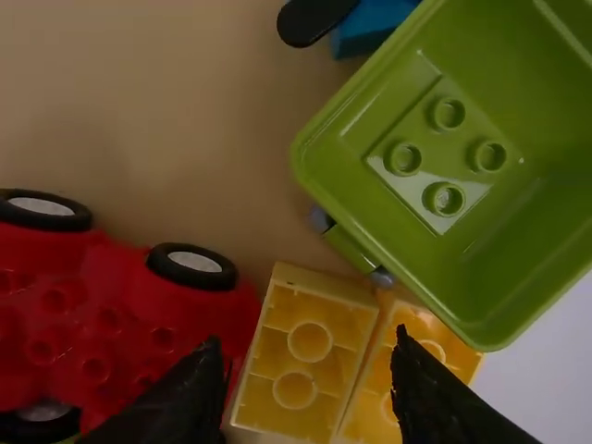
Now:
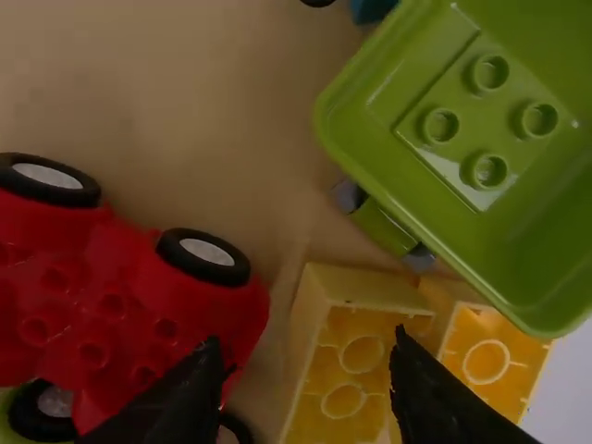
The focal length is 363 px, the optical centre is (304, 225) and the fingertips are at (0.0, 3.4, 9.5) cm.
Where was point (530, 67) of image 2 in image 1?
[485, 110]
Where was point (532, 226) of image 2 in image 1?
[483, 249]
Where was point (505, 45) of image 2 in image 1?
[464, 89]
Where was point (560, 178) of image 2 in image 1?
[507, 208]
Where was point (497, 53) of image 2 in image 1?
[455, 96]
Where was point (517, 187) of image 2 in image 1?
[471, 214]
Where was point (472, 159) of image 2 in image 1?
[433, 189]
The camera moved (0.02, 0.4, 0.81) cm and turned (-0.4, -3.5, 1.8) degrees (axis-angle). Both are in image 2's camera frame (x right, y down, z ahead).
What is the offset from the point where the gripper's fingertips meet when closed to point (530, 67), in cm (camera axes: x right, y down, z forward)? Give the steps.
Same point in image 1: (485, 110)
Lens distortion: small
With the camera's turn undone = (485, 110) rotated by (0.4, 3.5, -1.8) degrees = (510, 97)
Parallax in y = 97 - 67 = 30 px
Pixels from centre = 97 - 225 = -128 px
Depth = (focal length * move down - pixels from centre * move ahead) / parallax = (363 * 0.4 - (-128) * 0.81) / 30 = (145.2 - (-103.68)) / 30 = 248.88 / 30 = 8.3 cm
Right of the camera: about 5.3 cm
Down from the camera: about -3.7 cm
From the fingertips = (right, down, depth) - fingertips = (5.3, -3.7, 8.3) - (0.0, 3.4, 9.5) = (5.3, -7.1, -1.2) cm
If I closed now, would that point be between the fingertips? no
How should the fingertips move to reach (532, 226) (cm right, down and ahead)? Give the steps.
Same point in image 1: (483, 249)
Lens distortion: small
With the camera's turn undone = (483, 249) rotated by (0.4, 3.5, -1.8) degrees = (512, 241)
Parallax in x = 512 - 532 = -20 px
Pixels from centre = 512 - 304 = 208 px
Depth = (focal length * move right - pixels from centre * move ahead) / parallax = (363 * 0.02 - 208 * 0.81) / (-20) = (7.26 - 168.48) / (-20) = -161.22 / (-20) = 8.1 cm
Right of the camera = (x - centre x) * depth / focal length = (532 - 304) * 8.1 / 363 = 5.1 cm
Down from the camera = (y - centre y) * depth / focal length = (226 - 225) * 8.1 / 363 = 0.0 cm
From the fingertips = (right, down, depth) - fingertips = (5.1, 0.0, 8.1) - (0.0, 3.4, 9.5) = (5.1, -3.4, -1.4) cm
If I closed now, would that point be between the fingertips? no
